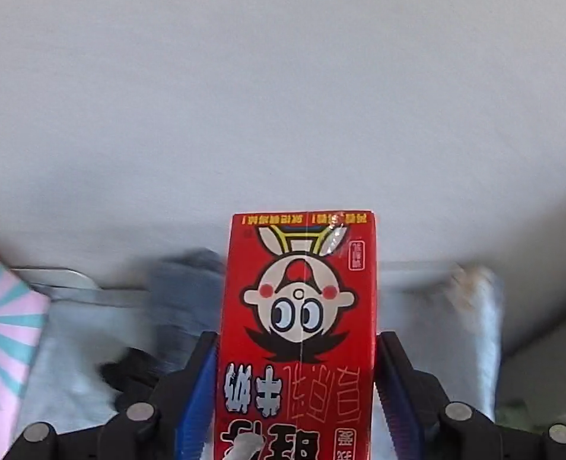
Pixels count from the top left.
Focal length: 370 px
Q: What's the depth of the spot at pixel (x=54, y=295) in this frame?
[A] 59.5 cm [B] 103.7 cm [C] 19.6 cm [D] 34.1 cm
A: D
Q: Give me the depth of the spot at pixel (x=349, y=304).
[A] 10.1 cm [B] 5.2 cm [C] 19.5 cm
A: A
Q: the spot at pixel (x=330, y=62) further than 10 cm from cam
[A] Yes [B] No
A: A
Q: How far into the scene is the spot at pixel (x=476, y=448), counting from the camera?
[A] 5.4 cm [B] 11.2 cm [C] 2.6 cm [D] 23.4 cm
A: A
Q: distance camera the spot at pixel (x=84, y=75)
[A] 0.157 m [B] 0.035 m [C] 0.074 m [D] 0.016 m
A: A
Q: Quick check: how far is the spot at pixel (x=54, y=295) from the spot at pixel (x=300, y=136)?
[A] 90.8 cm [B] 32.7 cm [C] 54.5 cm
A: B
